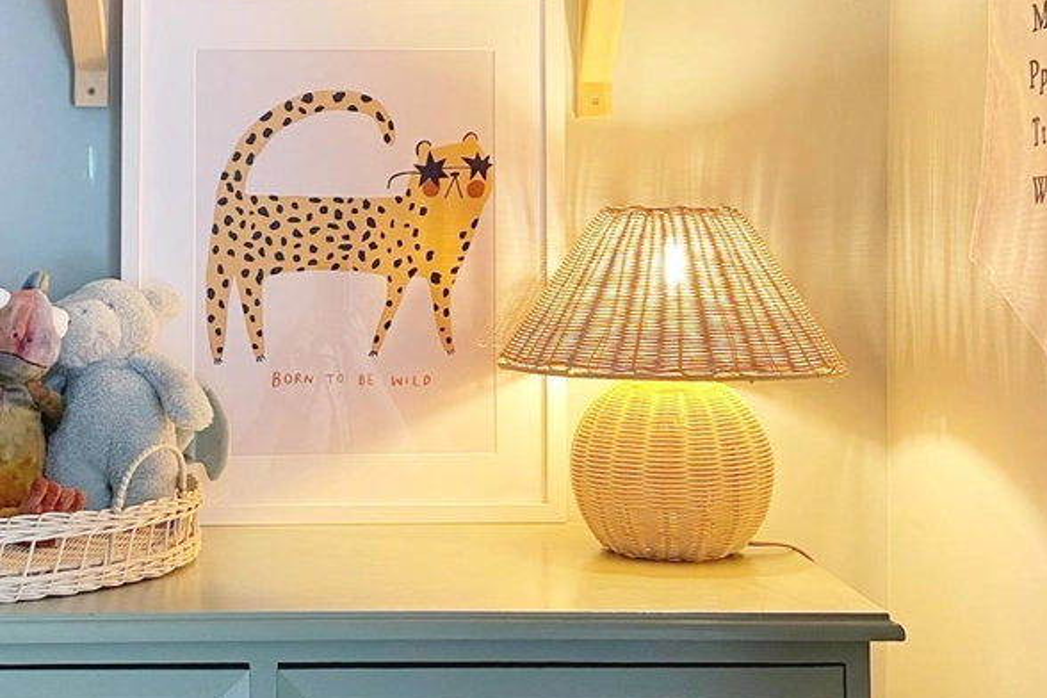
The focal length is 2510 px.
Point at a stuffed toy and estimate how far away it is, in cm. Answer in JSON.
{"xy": [127, 397], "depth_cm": 246.1}
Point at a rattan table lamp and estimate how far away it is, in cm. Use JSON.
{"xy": [670, 374], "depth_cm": 244.4}
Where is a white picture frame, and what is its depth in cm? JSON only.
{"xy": [346, 291], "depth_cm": 272.5}
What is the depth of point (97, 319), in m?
2.497
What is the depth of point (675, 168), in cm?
278.4
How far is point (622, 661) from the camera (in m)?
2.276
